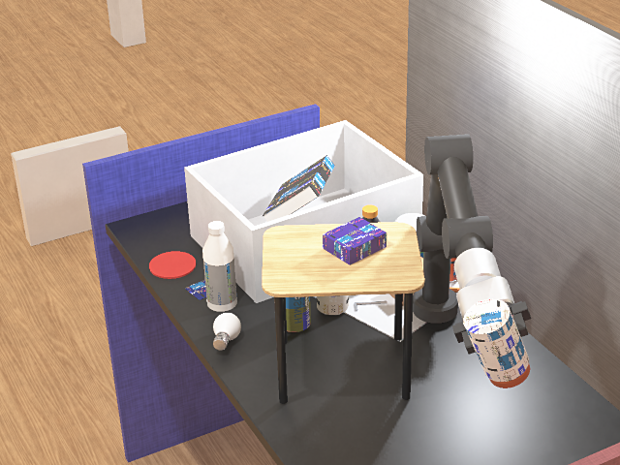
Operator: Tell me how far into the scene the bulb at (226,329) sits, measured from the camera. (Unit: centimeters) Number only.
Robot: 217
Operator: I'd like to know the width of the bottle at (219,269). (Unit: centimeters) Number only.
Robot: 6
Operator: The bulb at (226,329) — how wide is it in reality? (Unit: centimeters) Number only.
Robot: 5
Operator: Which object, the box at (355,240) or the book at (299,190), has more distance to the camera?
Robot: book
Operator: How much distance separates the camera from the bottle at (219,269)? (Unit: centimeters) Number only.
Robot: 223
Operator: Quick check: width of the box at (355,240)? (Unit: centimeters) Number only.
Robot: 10
